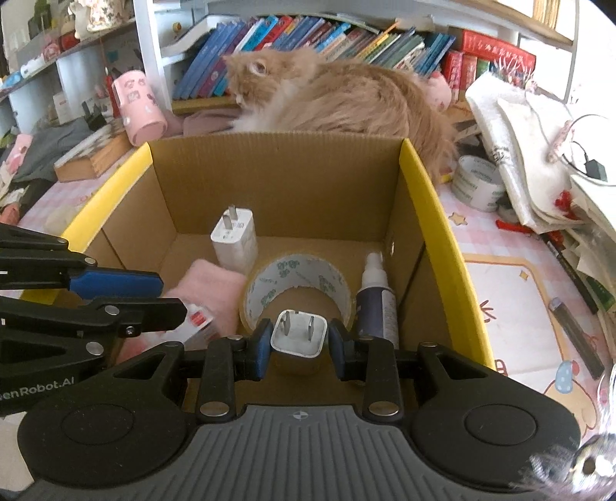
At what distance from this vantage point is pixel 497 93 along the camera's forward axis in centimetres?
34.1

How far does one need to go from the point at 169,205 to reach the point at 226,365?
0.250 m

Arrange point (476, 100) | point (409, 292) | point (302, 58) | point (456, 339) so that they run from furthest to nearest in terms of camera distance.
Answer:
point (302, 58) > point (476, 100) > point (409, 292) > point (456, 339)

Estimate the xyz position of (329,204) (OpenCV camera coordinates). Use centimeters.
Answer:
(3.0, -4.8, 26.4)

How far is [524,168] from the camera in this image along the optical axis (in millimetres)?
300

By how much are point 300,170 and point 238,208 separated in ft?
0.248

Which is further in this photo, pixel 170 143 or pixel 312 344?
pixel 170 143

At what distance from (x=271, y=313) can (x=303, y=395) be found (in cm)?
7.2

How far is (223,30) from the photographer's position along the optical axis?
1.578 feet

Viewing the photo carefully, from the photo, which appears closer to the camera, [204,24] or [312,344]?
[312,344]

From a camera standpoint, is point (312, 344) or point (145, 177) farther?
point (145, 177)

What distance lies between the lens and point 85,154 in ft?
1.401

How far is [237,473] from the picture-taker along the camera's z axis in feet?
0.124

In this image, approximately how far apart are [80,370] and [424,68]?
27.26 inches

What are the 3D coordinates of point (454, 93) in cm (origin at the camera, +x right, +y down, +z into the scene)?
(34.3, -35.8, 48.8)

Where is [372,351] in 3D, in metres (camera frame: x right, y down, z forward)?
(0.023, 0.030, 0.085)

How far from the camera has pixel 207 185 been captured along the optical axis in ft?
0.852

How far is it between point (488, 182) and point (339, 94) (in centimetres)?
22.3

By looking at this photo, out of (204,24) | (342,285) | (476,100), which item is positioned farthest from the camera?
(204,24)

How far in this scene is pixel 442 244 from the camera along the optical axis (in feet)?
0.440

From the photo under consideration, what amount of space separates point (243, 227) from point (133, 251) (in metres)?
0.103

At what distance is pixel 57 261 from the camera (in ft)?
0.397

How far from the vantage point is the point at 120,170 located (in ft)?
0.648
